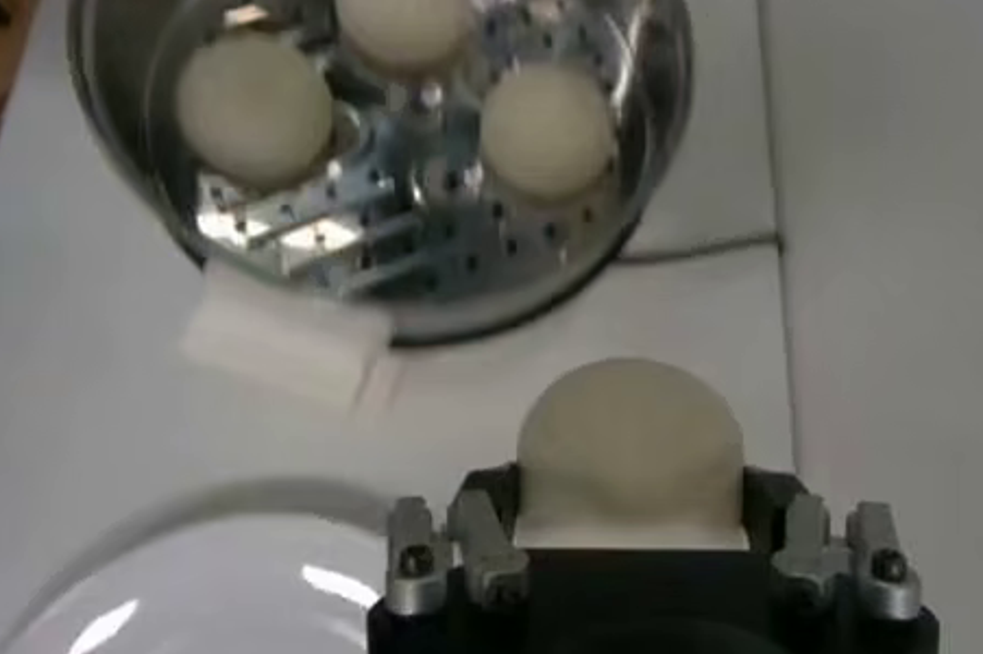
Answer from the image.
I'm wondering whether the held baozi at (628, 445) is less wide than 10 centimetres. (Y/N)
Y
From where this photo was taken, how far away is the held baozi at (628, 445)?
roughly 22.2 centimetres
